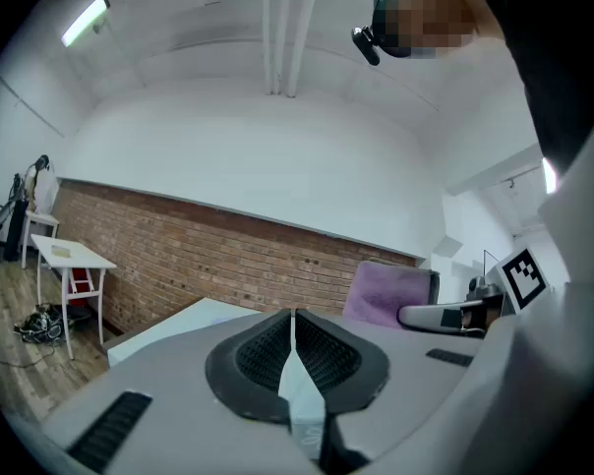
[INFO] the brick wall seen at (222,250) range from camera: 102.8 cm
